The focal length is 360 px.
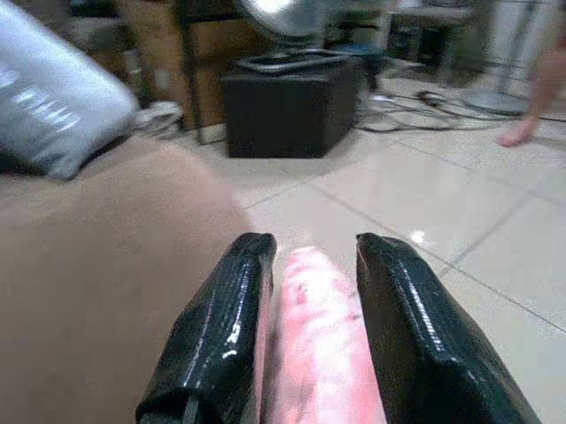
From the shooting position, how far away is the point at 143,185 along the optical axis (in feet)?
1.614

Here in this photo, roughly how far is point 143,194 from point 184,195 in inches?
2.03

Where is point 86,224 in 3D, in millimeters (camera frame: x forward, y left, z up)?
(417, 231, -15)

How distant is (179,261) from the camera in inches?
15.07

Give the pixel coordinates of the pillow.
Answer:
(317, 344)

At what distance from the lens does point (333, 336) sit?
33.1cm

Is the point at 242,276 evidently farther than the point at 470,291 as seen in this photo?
No

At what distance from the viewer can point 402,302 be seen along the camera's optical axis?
6.6 centimetres

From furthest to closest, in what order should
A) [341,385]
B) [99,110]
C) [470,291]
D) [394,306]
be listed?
1. [470,291]
2. [99,110]
3. [341,385]
4. [394,306]

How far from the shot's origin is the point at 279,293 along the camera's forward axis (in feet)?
1.300

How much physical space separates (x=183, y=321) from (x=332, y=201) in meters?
1.079

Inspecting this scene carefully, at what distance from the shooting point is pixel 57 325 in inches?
12.41

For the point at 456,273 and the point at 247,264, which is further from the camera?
the point at 456,273

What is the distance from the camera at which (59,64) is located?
53.7cm

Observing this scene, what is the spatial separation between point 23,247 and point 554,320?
97.5cm

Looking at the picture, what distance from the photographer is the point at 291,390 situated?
29.9 centimetres

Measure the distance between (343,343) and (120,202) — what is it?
1.039 ft

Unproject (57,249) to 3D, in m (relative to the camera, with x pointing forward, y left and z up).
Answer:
(0.384, 0.243, -0.041)
